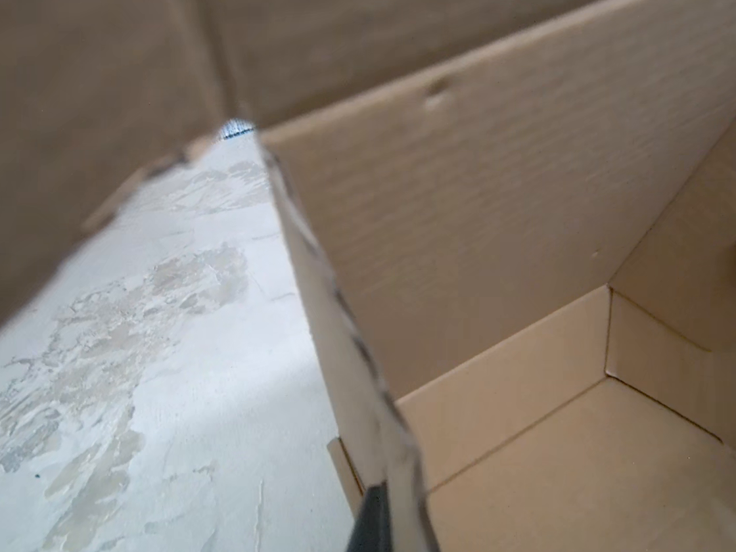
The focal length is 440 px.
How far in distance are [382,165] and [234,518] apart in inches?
7.61

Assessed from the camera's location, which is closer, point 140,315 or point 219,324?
point 219,324

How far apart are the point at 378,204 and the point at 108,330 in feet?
1.010

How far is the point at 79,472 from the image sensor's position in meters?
0.242

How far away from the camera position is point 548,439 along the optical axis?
8.15 inches

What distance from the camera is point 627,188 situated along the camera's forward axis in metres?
0.126

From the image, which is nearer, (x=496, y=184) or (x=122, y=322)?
(x=496, y=184)

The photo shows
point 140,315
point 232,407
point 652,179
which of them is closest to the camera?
point 652,179

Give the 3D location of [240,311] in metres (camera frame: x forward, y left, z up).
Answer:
(0.312, 0.087, -0.022)

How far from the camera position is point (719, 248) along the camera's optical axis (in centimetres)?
14.9

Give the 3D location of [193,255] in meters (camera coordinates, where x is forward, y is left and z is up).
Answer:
(0.372, 0.142, 0.017)

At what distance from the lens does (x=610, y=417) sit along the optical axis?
209 millimetres

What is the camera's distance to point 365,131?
0.064 meters

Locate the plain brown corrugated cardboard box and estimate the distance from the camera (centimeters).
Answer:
[639,524], 17.6 centimeters

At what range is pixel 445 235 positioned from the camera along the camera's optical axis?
0.097 m

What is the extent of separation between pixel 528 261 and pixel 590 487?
117 mm

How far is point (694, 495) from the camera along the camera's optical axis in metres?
0.179

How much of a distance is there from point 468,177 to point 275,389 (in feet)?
0.673
